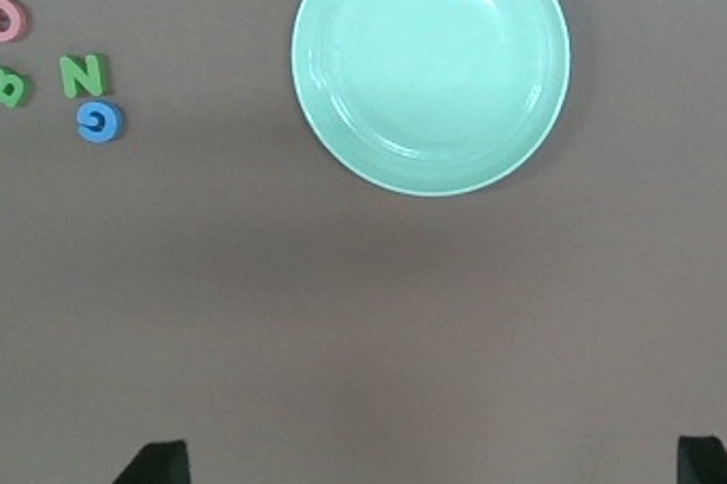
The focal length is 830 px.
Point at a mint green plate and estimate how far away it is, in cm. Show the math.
Pixel: (429, 54)
Opposite edges: (293, 56), (568, 56)
Size in pixels = 568 - 293 = 275 px
Actual size: about 19.6 cm
Distance = focal length * actual size / size in pixels = 830 * 19.6 / 275 = 59.2 cm
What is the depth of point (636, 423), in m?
0.66
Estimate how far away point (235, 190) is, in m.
0.64
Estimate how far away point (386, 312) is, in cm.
65.3
